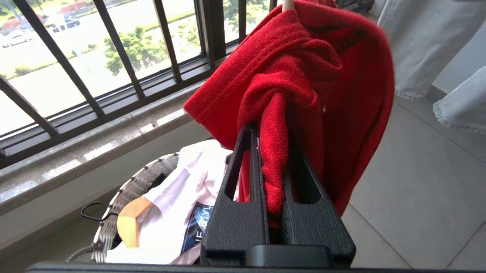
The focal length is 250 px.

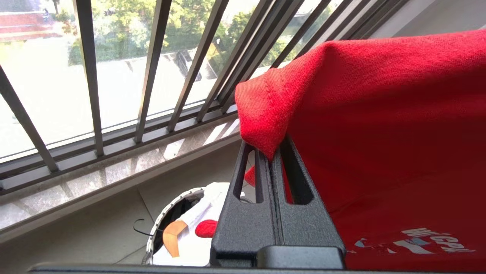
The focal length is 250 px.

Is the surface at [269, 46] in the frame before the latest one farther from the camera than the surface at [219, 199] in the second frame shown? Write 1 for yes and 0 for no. 0
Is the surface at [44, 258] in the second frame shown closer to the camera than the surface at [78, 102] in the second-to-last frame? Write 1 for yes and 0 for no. 0
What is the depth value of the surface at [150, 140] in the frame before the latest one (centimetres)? 78.6 cm.
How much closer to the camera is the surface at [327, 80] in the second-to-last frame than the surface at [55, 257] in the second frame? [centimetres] 72.8 cm.
